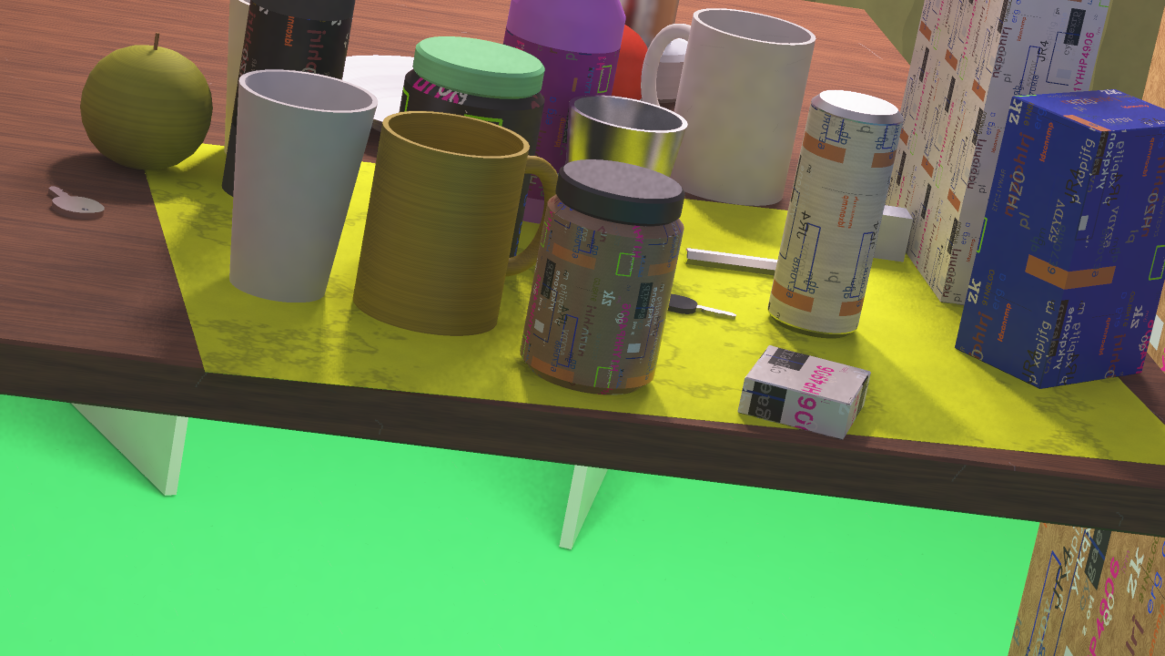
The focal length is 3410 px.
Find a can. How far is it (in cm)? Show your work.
Position in the image: (835, 213)
Opposite edges: (809, 335), (860, 94)
Size in pixels = √((860 − 809)² + (335 − 94)²) = 246 px
Real size ≈ 14.0 cm
Distance from the camera = focal length × real size / size in pixels = 3410 × 14.0 / 246 = 194.1 cm
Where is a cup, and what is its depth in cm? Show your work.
Position in the image: (294, 179)
Opposite edges: (297, 301), (309, 73)
Size in pixels = √((309 − 297)² + (301 − 73)²) = 228 px
Real size ≈ 12.6 cm
Distance from the camera = focal length × real size / size in pixels = 3410 × 12.6 / 228 = 188.4 cm
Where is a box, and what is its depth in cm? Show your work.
Position in the image: (804, 392)
Opposite edges: (746, 377), (862, 407)
Size in pixels = √((862 − 746)² + (407 − 377)²) = 120 px
Real size ≈ 6.5 cm
Distance from the camera = focal length × real size / size in pixels = 3410 × 6.5 / 120 = 184.7 cm
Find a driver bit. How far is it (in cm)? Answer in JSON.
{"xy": [730, 261], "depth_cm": 203.8}
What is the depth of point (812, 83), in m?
2.527
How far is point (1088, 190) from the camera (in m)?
1.894
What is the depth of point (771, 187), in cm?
218.8
